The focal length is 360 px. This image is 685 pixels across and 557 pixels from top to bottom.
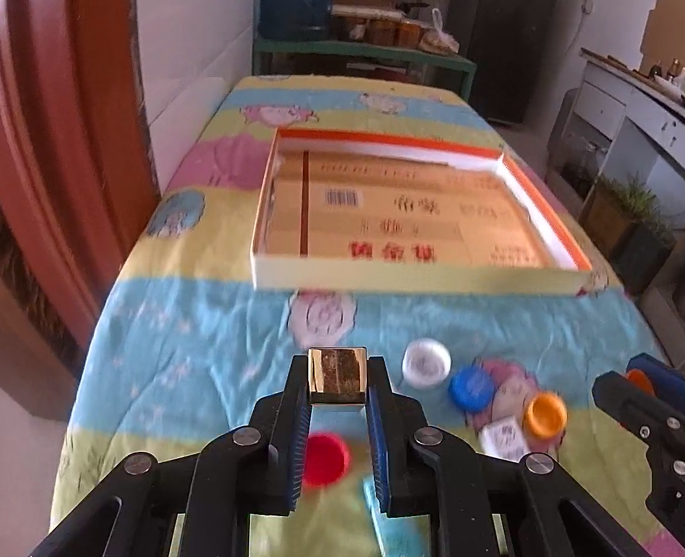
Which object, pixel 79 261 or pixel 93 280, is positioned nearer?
pixel 79 261

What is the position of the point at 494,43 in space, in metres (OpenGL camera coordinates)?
(0.974, 1.490, -1.791)

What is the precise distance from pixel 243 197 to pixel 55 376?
1.527 ft

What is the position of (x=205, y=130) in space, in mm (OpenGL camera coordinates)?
(-200, 216, -468)

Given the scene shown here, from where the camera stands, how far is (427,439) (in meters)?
0.078

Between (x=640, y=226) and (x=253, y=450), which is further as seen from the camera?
(x=640, y=226)

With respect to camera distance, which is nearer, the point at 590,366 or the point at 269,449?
the point at 269,449

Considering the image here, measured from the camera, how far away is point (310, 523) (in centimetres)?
15.7

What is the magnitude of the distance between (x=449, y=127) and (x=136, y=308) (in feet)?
1.790

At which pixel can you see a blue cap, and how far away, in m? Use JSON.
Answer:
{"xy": [470, 387], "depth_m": 0.210}

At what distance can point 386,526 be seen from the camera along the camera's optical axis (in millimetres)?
152

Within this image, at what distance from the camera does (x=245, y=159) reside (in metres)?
0.400

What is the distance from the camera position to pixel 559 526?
47 mm

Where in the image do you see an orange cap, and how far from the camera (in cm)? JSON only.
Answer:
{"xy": [545, 412], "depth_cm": 20.5}

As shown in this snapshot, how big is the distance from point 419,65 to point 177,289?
2.390 m

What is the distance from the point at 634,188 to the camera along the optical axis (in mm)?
1157

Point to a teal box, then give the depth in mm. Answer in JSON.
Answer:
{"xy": [402, 553], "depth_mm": 141}

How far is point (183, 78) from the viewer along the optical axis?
1.212 feet

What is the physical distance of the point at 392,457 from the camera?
75 millimetres

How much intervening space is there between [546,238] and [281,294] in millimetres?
287

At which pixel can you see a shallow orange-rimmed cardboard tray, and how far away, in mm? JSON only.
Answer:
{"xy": [418, 278], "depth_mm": 266}

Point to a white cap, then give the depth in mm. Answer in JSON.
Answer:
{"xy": [426, 362], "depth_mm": 227}

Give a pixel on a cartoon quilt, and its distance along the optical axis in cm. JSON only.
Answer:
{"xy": [208, 334], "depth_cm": 23.1}
